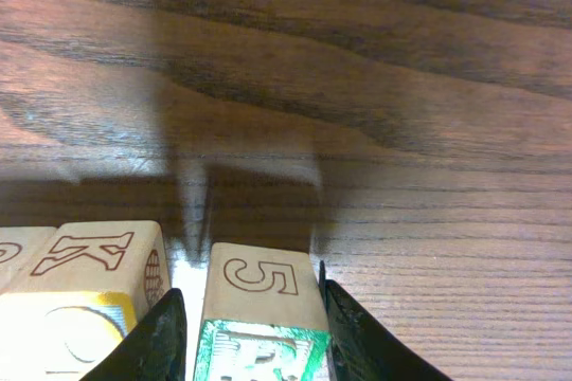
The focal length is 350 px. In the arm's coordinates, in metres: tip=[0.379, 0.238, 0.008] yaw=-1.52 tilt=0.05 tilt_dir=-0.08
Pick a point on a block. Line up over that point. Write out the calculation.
Block: pixel (265, 337)
Spot straight below the gripper: (243, 315)
Error right in the image ≈ 0.005 m
Error up in the image ≈ 0.007 m (as if seen from straight overhead; perspective puts the point's pixel below the landing spot)
Image right, in the arm's axes = (cos(yaw), sin(yaw)) = (cos(-1.52), sin(-1.52)) = (0.051, -0.999)
Image up, in the arm's axes = (-sin(yaw), cos(yaw)) = (0.999, 0.051)
Move = error right × image right + error up × image up = 0.005 × (0.051, -0.999) + 0.007 × (0.999, 0.051) = (0.007, -0.005) m
New position = tip + move = (0.379, 0.238) + (0.007, -0.005) = (0.386, 0.233) m
Distance to move = √(0.007² + (-0.005)²) = 0.009 m
Lined up before the move (within 0.02 m)? 0.009 < 0.02, so yes
